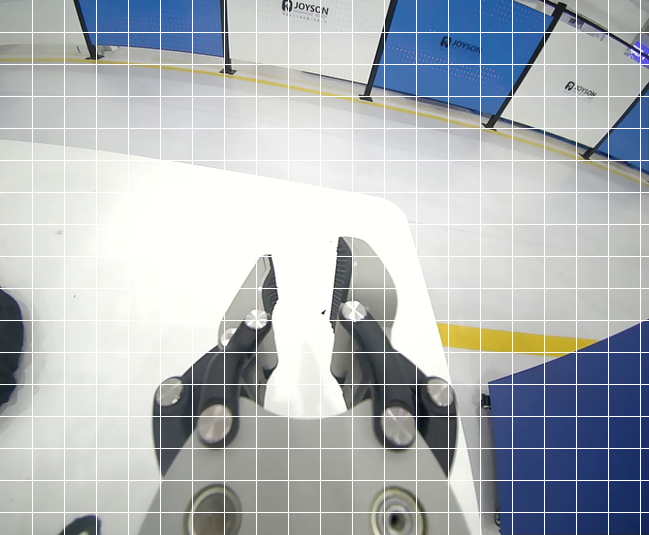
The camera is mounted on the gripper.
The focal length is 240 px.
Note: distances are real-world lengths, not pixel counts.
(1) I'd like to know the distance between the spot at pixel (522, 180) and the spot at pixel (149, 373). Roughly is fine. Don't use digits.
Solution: two hundred seventy-eight centimetres
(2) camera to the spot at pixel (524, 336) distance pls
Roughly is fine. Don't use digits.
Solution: one hundred eight centimetres
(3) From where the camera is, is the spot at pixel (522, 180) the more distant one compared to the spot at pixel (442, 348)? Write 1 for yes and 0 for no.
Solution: 1
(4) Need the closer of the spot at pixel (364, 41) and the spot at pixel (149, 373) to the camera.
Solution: the spot at pixel (149, 373)
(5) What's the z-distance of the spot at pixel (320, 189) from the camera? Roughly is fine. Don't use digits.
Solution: forty-two centimetres
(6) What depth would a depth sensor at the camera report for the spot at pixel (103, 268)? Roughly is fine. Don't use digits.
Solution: twenty-seven centimetres
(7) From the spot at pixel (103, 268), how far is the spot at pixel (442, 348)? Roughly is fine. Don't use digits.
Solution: thirty-nine centimetres
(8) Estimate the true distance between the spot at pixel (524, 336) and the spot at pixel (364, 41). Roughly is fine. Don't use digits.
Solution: two hundred sixty-three centimetres
